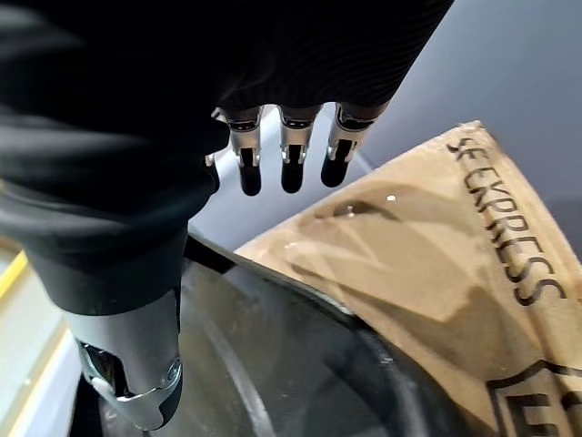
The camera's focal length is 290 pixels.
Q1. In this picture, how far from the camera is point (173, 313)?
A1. 0.076 meters

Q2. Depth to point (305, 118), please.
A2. 0.119 meters

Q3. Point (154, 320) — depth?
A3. 0.072 meters

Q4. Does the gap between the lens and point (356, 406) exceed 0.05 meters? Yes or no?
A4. Yes

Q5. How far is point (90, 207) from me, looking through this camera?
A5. 0.051 meters

